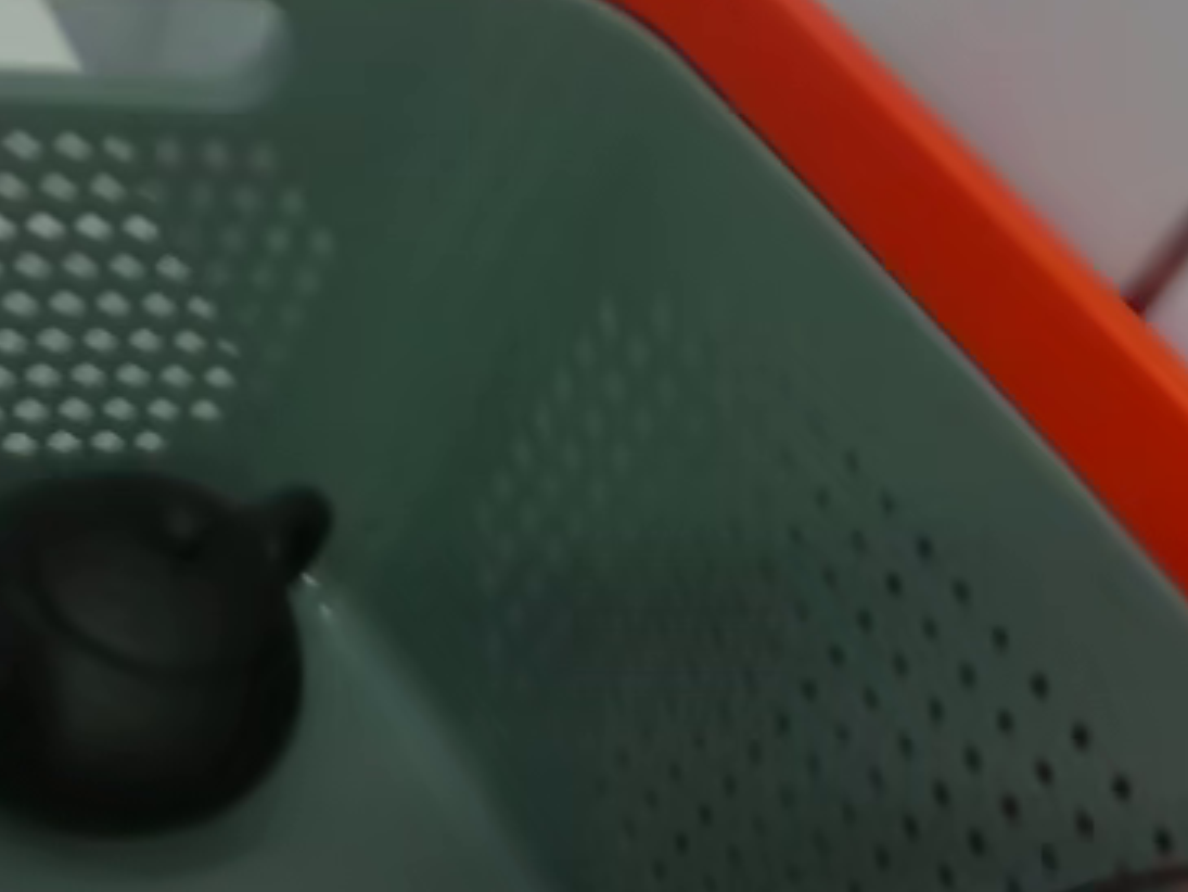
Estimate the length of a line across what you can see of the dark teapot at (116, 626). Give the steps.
Real size ≈ 7.0 cm
Edges: (97, 832), (130, 476)
Apparent size = √((130 − 97)² + (832 − 476)²) = 358 px
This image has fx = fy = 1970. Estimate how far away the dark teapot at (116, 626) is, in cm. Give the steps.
Depth = focal length × real size / apparent size = 1970 × 7.0 / 358 = 38.5 cm
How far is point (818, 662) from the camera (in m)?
0.36
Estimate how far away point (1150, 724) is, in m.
0.30
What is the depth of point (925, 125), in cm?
33.8
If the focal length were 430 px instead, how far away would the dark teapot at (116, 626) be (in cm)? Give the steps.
Depth = focal length × real size / apparent size = 430 × 7.0 / 358 = 8.4 cm
